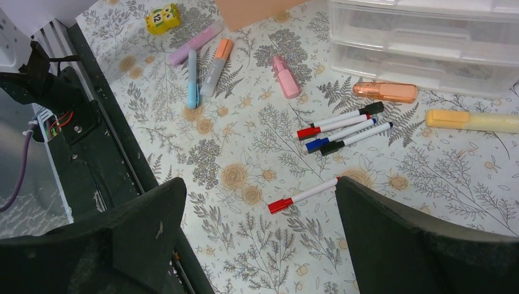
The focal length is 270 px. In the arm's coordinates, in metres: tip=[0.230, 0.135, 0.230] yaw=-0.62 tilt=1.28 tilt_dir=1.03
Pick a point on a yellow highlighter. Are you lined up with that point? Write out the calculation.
Yellow highlighter: at (440, 119)
Going straight down, the gripper lands at: (304, 226)
Error right in the picture ≈ 0.186 m
Error up in the picture ≈ 0.127 m
Picture right, in the arm's axes = (cos(yaw), sin(yaw)) = (cos(-0.62), sin(-0.62)) = (0.814, -0.581)
Picture up, in the arm's axes = (-sin(yaw), cos(yaw)) = (0.581, 0.814)
Move = error right × picture right + error up × picture up = 0.186 × (0.814, -0.581) + 0.127 × (0.581, 0.814) = (0.225, -0.005) m
Goal = tip + move = (0.230, 0.135) + (0.225, -0.005) = (0.455, 0.130) m
Length of the move = √(0.225² + (-0.005)²) = 0.225 m
Lined up (within 0.02 m)? 0.225 ≥ 0.02, so no
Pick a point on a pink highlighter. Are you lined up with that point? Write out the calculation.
Pink highlighter: at (291, 88)
Going straight down, the gripper lands at: (304, 226)
Error right in the picture ≈ -0.007 m
Error up in the picture ≈ 0.208 m
Picture right, in the arm's axes = (cos(yaw), sin(yaw)) = (cos(-0.62), sin(-0.62)) = (0.814, -0.581)
Picture up, in the arm's axes = (-sin(yaw), cos(yaw)) = (0.581, 0.814)
Move = error right × picture right + error up × picture up = -0.007 × (0.814, -0.581) + 0.208 × (0.581, 0.814) = (0.115, 0.173) m
Goal = tip + move = (0.230, 0.135) + (0.115, 0.173) = (0.345, 0.308) m
Length of the move = √(0.115² + 0.173²) = 0.208 m
Lined up (within 0.02 m)? 0.208 ≥ 0.02, so no
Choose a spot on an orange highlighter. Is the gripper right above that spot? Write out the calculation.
Orange highlighter: at (401, 93)
Going straight down, the gripper lands at: (304, 226)
Error right in the picture ≈ 0.147 m
Error up in the picture ≈ 0.174 m
Picture right, in the arm's axes = (cos(yaw), sin(yaw)) = (cos(-0.62), sin(-0.62)) = (0.814, -0.581)
Picture up, in the arm's axes = (-sin(yaw), cos(yaw)) = (0.581, 0.814)
Move = error right × picture right + error up × picture up = 0.147 × (0.814, -0.581) + 0.174 × (0.581, 0.814) = (0.221, 0.056) m
Goal = tip + move = (0.230, 0.135) + (0.221, 0.056) = (0.451, 0.191) m
Length of the move = √(0.221² + 0.056²) = 0.228 m
Lined up (within 0.02 m)? 0.228 ≥ 0.02, so no
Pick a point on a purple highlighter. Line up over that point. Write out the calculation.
Purple highlighter: at (179, 55)
Going straight down, the gripper lands at: (304, 226)
Error right in the picture ≈ -0.213 m
Error up in the picture ≈ 0.315 m
Picture right, in the arm's axes = (cos(yaw), sin(yaw)) = (cos(-0.62), sin(-0.62)) = (0.814, -0.581)
Picture up, in the arm's axes = (-sin(yaw), cos(yaw)) = (0.581, 0.814)
Move = error right × picture right + error up × picture up = -0.213 × (0.814, -0.581) + 0.315 × (0.581, 0.814) = (0.010, 0.380) m
Goal = tip + move = (0.230, 0.135) + (0.010, 0.380) = (0.240, 0.515) m
Length of the move = √(0.010² + 0.380²) = 0.380 m
Lined up before moving (within 0.02 m)? 0.380 ≥ 0.02, so no
